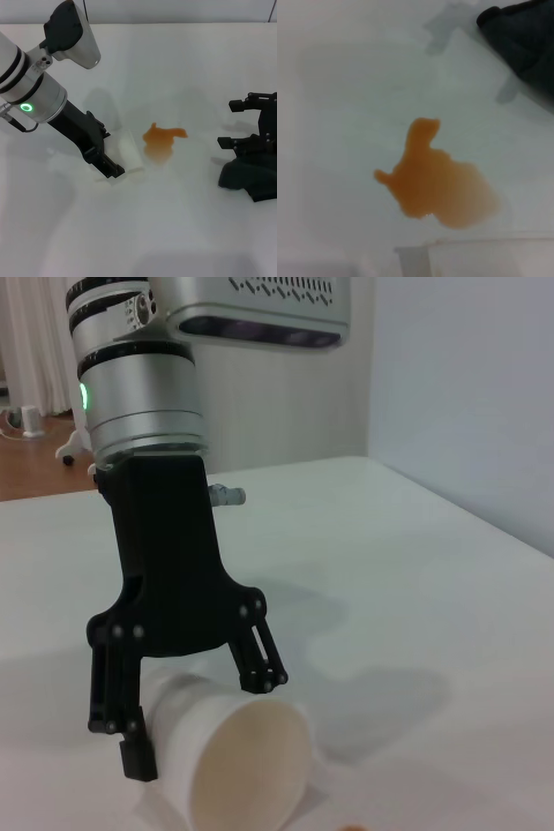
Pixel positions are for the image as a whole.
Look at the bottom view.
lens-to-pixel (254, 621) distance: 32.1 centimeters
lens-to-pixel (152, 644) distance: 28.7 centimeters
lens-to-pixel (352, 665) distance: 46.1 centimeters
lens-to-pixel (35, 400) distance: 300.8 centimeters
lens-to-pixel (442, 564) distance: 59.7 centimeters
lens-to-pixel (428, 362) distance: 72.4 centimeters
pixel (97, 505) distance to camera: 72.2 centimeters
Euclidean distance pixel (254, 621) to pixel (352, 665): 15.8 centimeters
